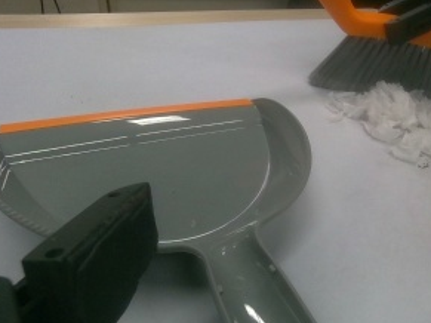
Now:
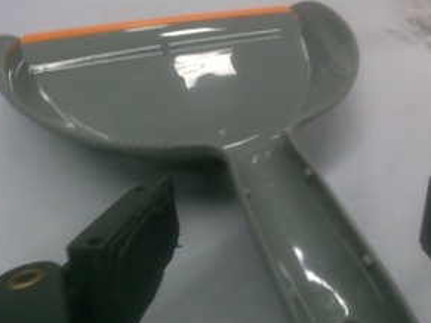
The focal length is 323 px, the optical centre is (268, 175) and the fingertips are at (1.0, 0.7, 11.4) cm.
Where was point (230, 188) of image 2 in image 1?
[201, 276]
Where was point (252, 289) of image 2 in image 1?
out of view
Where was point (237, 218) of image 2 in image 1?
[208, 306]
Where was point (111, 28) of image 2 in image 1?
[85, 119]
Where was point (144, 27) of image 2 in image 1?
[116, 118]
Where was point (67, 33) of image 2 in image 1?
[42, 123]
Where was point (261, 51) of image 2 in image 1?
[226, 141]
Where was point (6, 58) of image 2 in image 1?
out of view
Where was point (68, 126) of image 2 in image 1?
[40, 219]
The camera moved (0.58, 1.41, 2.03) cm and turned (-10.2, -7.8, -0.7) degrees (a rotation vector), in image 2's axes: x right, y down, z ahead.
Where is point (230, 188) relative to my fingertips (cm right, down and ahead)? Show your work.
Match in image 1: (201, 276)
Lens distortion: small
Corrected for the turn = (201, 276) rotated by (10.2, 7.8, 0.7) degrees = (247, 214)
Parallax in y = 214 − 188 = 26 px
Pixels from centre = 214 − 175 = 39 px
Depth = (focal length × move down − pixels from centre × move ahead) ÷ parallax = (323 × 1.41 − 39 × 2.03) ÷ 26 = (455.43 − 79.17) ÷ 26 = 376.26 ÷ 26 = 14.5 cm
Right of the camera = (x − centre x) × depth ÷ focal length = (230 − 268) × 14.5 ÷ 323 = -1.7 cm
Down from the camera = (y − centre y) × depth ÷ focal length = (188 − 175) × 14.5 ÷ 323 = 0.6 cm
From the fingertips = (right, down, depth) − fingertips = (-1.7, 0.6, 14.5) − (1.0, 0.7, 11.4) = (-2.7, -0.1, 3.1) cm
Is that point where the fingertips would close? no
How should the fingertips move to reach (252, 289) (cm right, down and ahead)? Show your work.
Match in image 1: out of view, so can't triangulate
Depth by eye ≈ 12.0 cm
Right of the camera = (x − centre x) × depth ÷ focal length = (252 − 268) × 12.0 ÷ 323 = -0.6 cm
Down from the camera = (y − centre y) × depth ÷ focal length = (289 − 175) × 12.0 ÷ 323 = 4.2 cm
From the fingertips = (right, down, depth) − fingertips = (-0.6, 4.2, 12.0) − (1.0, 0.7, 11.4) = (-1.6, 3.5, 0.6) cm
Is that point where the fingertips would close? no
